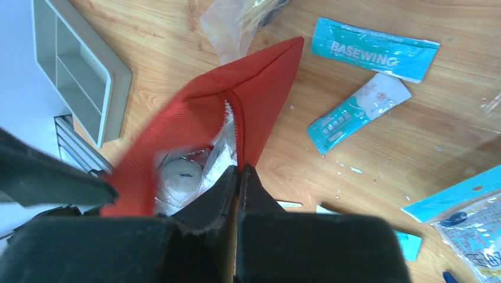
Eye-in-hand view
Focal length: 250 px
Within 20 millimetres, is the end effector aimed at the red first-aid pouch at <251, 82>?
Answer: No.
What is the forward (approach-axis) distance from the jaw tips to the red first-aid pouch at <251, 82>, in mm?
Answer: 34 millimetres.
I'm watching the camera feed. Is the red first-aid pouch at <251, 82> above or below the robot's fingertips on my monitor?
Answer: Above.
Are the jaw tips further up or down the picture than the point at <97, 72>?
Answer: Down.
